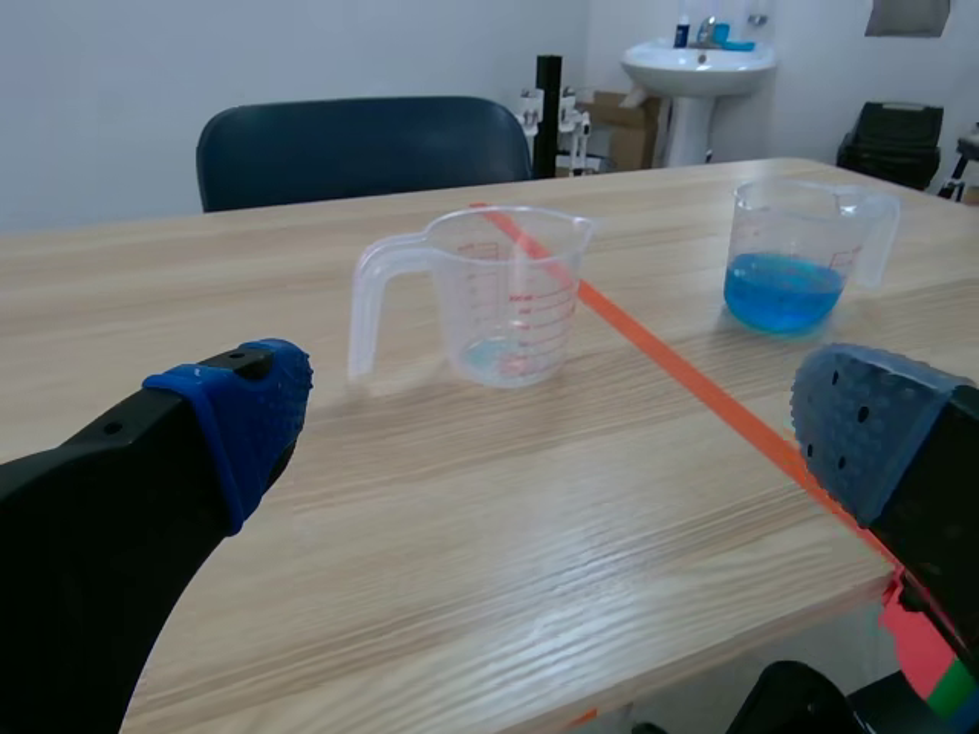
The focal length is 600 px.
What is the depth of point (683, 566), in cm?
24.9
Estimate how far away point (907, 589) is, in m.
0.24
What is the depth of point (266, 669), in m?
0.21
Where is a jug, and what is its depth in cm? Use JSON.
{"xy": [505, 263], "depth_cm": 30.1}
